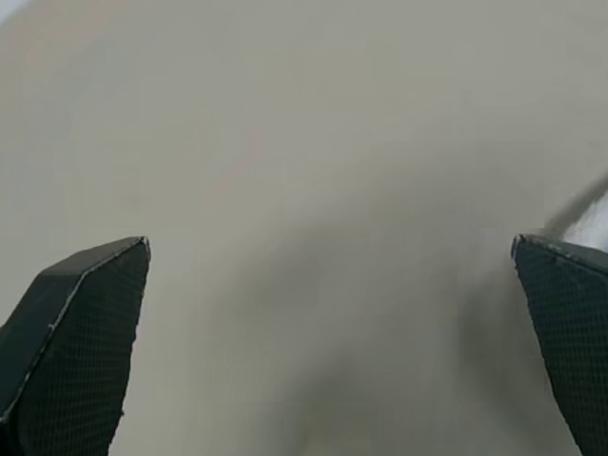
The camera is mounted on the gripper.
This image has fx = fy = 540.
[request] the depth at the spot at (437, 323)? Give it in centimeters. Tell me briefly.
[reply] 13.4 centimetres, roughly.
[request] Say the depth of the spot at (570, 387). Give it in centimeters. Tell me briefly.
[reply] 8.5 centimetres.
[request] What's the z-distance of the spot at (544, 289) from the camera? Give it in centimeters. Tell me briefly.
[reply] Approximately 9.3 centimetres.
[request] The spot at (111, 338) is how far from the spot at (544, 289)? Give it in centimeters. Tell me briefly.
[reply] Close to 7.2 centimetres.
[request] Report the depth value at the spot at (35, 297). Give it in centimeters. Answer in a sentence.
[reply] That's 6.9 centimetres.
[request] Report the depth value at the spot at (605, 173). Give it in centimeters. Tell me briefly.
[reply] Approximately 14.4 centimetres.
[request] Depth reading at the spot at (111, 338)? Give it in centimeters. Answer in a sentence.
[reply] The camera is 8.1 centimetres from the spot at (111, 338).
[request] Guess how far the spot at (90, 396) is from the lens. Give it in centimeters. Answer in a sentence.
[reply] The camera is 7.2 centimetres from the spot at (90, 396).
